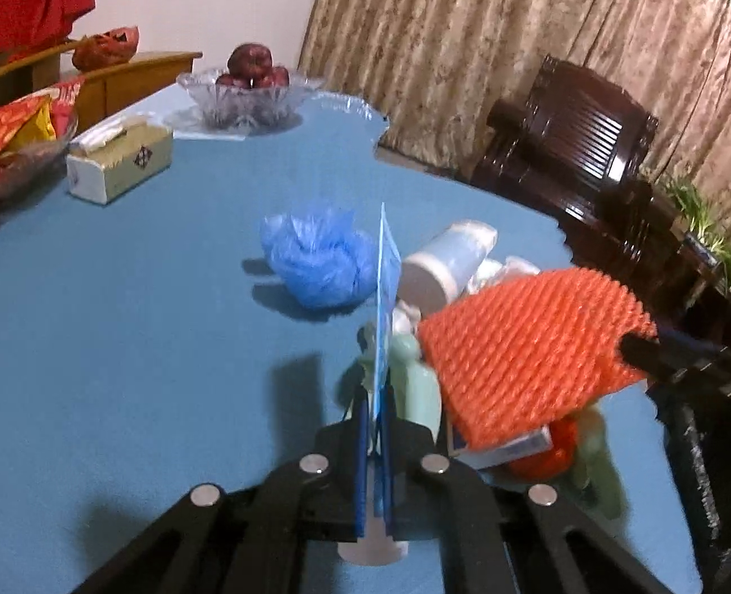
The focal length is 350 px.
measured depth of the surface at (190, 296) - 23.7 cm
measured depth of the surface at (565, 370) - 15.1 cm
measured depth of the surface at (504, 212) - 46.7 cm
measured depth of the surface at (639, 344) - 12.8 cm
measured depth of the surface at (166, 55) - 91.9 cm
measured depth of the surface at (305, 523) - 6.3 cm
depth reading for the surface at (367, 409) - 10.6 cm
